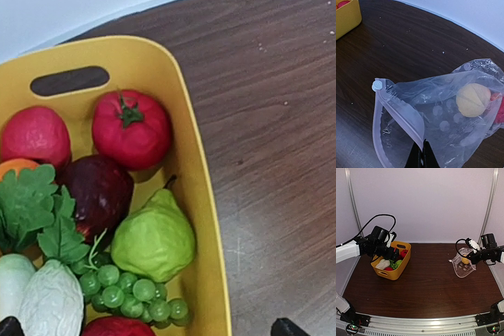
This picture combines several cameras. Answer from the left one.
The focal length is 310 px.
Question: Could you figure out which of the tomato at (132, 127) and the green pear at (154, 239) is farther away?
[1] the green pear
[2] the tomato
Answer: 2

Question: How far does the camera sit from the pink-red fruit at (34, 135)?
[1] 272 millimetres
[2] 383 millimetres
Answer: 1

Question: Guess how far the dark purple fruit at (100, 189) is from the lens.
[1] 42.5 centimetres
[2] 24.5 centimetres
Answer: 2

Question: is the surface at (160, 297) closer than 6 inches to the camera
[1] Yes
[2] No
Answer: 2

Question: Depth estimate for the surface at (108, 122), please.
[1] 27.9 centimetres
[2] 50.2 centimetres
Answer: 1

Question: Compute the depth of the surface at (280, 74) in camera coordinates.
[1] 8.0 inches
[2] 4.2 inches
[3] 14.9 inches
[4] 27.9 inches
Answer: 3

